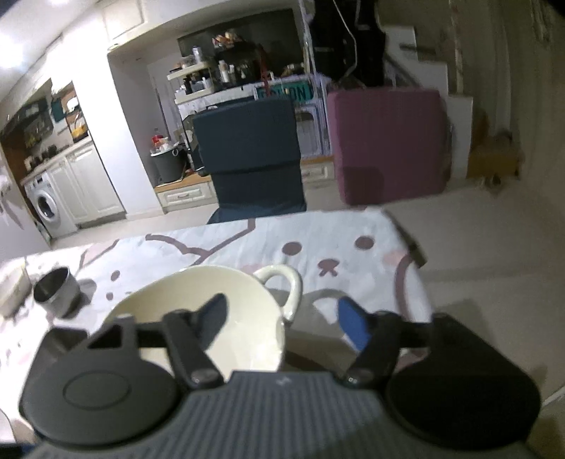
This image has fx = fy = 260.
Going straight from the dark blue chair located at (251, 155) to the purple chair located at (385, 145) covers 0.95 m.
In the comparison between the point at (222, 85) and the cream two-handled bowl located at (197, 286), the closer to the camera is the cream two-handled bowl located at (197, 286).
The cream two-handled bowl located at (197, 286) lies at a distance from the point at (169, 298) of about 0.03 m.
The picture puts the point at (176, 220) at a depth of 2.00 m.
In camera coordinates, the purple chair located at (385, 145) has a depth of 1.45 m.
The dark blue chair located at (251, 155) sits 0.92 m from the camera.
